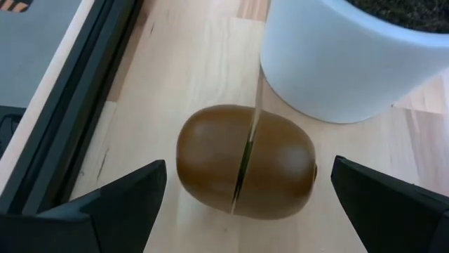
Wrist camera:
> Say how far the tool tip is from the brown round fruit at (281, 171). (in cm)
2
